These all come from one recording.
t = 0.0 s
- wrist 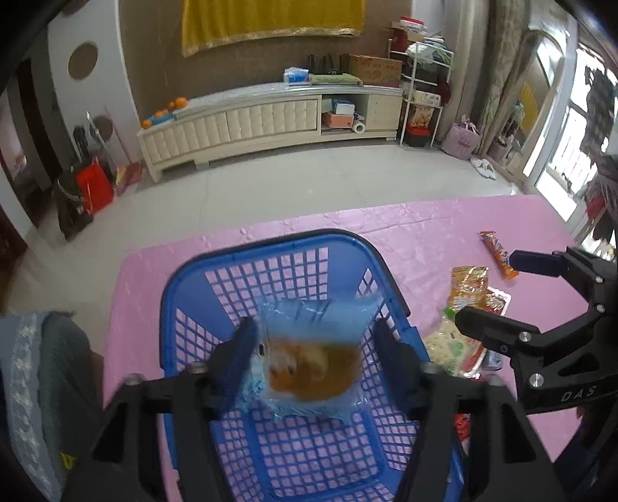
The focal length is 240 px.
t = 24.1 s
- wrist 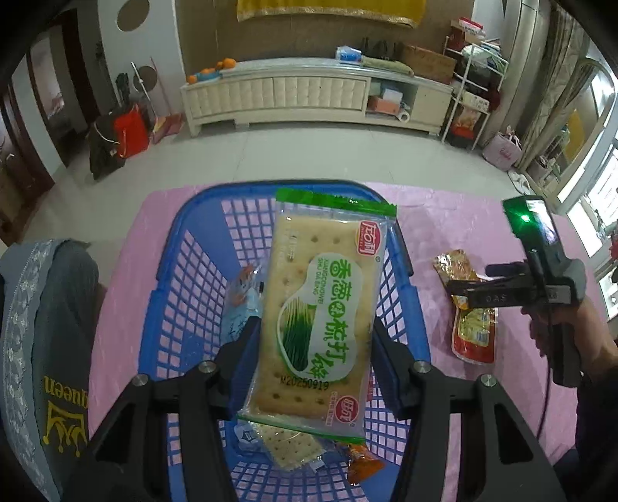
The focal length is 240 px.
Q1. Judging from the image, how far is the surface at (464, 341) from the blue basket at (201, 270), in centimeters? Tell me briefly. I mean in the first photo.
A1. roughly 28.8 centimeters

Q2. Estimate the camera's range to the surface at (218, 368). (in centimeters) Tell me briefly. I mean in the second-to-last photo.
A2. Approximately 7.2 centimeters.

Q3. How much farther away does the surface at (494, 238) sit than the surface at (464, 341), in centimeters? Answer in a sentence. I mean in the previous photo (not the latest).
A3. My estimate is 11.2 centimeters.

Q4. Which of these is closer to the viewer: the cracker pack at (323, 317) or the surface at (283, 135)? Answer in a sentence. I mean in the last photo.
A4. I'd say the cracker pack at (323, 317).

